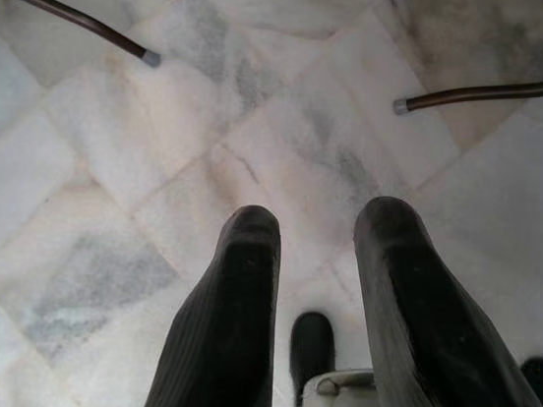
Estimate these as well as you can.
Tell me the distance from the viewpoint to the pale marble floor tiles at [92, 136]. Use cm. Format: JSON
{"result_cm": 72.4}

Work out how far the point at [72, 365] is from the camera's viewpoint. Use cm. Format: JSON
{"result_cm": 68.3}

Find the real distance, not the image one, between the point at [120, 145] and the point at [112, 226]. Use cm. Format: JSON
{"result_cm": 14.3}

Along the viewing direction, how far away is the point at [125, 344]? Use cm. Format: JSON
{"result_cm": 68.1}

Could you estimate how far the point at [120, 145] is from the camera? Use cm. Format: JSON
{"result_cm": 71.9}

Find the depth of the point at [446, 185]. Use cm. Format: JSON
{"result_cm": 67.6}

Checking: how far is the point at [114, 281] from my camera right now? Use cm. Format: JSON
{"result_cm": 69.2}

